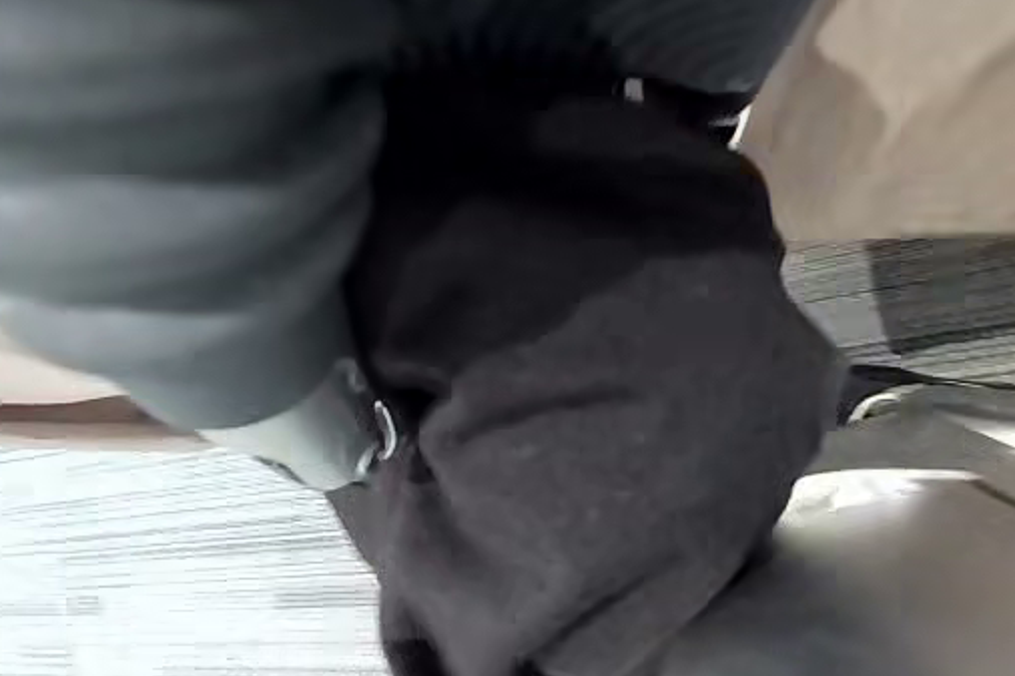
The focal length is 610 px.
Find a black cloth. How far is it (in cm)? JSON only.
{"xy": [602, 370], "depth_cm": 7.8}
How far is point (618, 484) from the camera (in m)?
0.10
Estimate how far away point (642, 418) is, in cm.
9.1
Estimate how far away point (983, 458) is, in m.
0.21
